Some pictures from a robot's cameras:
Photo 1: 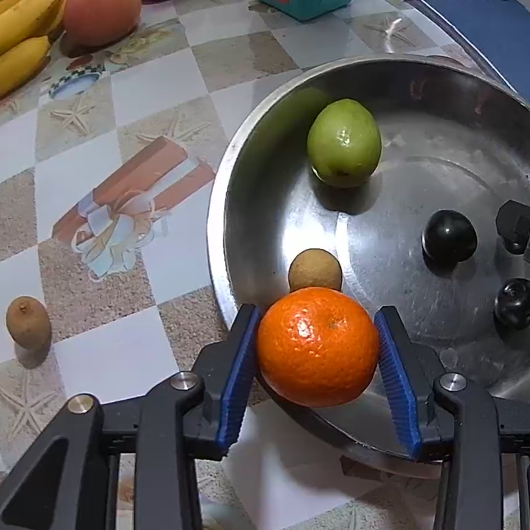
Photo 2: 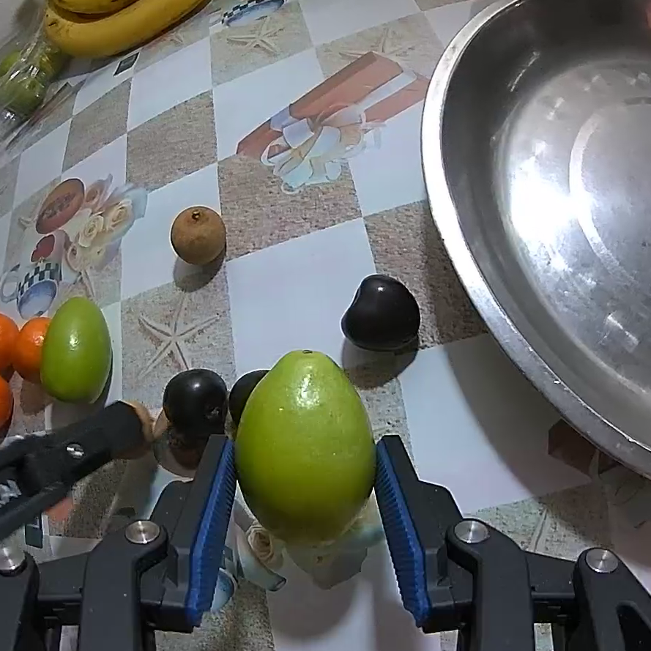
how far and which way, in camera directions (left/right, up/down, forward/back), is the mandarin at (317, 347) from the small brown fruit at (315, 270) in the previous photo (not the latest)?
0.000 meters right, 0.014 meters down and 0.055 meters back
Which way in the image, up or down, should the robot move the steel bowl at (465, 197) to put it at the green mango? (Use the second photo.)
down
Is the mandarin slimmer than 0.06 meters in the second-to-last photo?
yes
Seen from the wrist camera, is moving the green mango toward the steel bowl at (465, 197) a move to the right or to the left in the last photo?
right
